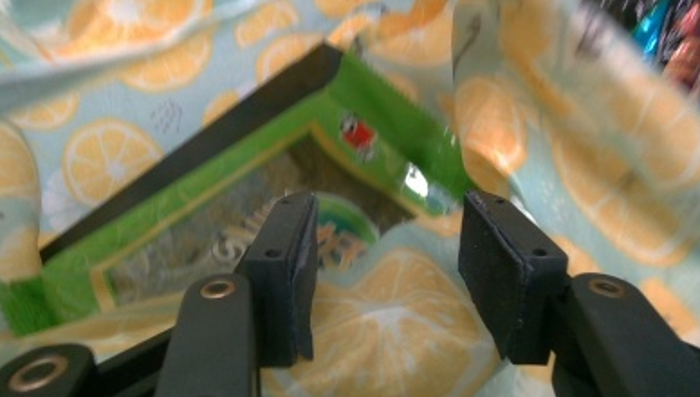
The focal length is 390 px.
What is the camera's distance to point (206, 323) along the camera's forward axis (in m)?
0.06

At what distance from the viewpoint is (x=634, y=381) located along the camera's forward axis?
0.05 meters

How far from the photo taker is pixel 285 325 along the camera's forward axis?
7.3 cm

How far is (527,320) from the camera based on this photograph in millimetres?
74

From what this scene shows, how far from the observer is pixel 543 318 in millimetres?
74

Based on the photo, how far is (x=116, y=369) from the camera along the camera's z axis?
2.41 inches

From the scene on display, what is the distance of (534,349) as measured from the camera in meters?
0.08

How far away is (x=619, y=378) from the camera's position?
0.05 metres

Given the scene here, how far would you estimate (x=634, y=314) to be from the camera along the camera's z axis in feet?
0.20
